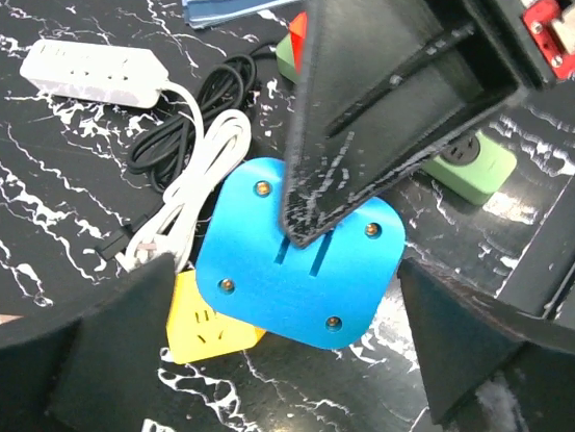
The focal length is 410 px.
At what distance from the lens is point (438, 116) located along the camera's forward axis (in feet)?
0.394

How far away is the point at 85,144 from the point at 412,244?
351mm

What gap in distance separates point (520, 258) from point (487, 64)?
0.938 feet

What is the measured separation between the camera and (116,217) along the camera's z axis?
40.4 centimetres

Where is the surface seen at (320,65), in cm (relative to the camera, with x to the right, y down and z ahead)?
(0.9, -4.3, 11.5)

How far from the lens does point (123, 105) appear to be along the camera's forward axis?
443 millimetres

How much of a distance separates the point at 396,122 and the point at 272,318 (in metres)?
0.076

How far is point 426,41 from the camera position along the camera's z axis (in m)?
0.112

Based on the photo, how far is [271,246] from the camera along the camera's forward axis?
5.31 inches

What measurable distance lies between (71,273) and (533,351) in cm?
41.1

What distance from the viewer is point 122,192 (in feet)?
1.351

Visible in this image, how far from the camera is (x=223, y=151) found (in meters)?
0.382

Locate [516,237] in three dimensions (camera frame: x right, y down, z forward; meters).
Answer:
(0.199, 0.019, 0.345)

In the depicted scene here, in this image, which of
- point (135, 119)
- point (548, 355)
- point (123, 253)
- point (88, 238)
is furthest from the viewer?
point (135, 119)

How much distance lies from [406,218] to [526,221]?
0.340 ft

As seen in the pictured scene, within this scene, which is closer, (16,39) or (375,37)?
(375,37)

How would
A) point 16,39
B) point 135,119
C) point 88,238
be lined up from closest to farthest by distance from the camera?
point 88,238, point 135,119, point 16,39

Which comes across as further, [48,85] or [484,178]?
[48,85]

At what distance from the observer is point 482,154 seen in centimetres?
34.1

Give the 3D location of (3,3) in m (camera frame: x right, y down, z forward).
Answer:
(-0.362, -0.271, 0.518)

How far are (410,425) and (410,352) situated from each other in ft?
0.180

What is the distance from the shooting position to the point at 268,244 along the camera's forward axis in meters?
0.135

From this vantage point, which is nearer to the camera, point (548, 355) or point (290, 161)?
point (548, 355)
